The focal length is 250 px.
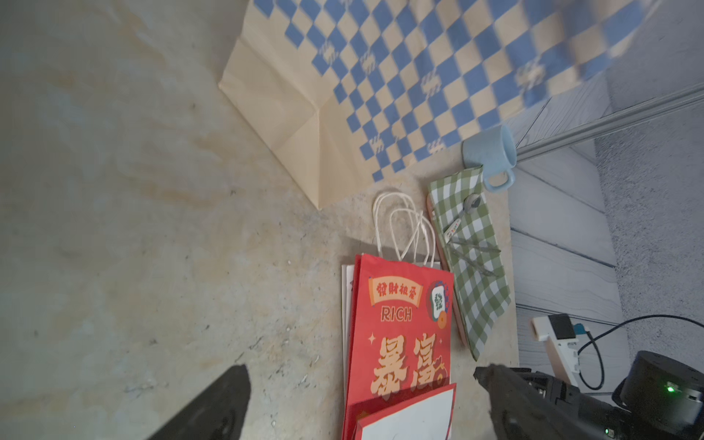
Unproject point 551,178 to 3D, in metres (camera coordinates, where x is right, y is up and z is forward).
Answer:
(0.544, 0.148, 0.699)

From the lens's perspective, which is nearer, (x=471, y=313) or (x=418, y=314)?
(x=418, y=314)

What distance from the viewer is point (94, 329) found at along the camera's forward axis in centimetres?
16.4

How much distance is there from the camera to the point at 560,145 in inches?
26.39

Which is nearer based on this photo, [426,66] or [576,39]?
[576,39]

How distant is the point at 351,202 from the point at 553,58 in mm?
240

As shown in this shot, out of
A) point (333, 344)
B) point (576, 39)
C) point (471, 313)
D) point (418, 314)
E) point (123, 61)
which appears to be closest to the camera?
point (576, 39)

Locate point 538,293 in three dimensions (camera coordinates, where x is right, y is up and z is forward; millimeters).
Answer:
(485, -153, 669)

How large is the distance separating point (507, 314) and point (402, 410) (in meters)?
0.459

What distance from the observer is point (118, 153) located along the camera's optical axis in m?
0.183

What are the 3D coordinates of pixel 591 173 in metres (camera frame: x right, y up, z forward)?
(0.603, 0.148, 0.642)

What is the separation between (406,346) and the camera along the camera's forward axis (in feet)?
1.072

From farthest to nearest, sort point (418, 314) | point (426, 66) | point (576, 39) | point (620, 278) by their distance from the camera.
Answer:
1. point (620, 278)
2. point (418, 314)
3. point (426, 66)
4. point (576, 39)

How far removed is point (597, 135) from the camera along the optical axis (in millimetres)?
629

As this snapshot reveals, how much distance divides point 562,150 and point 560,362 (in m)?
0.619

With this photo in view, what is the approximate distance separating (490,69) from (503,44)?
0.034 ft

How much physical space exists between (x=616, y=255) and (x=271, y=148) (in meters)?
0.783

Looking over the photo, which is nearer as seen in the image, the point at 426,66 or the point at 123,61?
the point at 426,66

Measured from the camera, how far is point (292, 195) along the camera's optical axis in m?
0.272

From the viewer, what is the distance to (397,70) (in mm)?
158

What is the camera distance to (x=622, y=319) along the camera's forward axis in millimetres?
554

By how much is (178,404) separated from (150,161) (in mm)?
179

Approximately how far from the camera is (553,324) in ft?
1.090
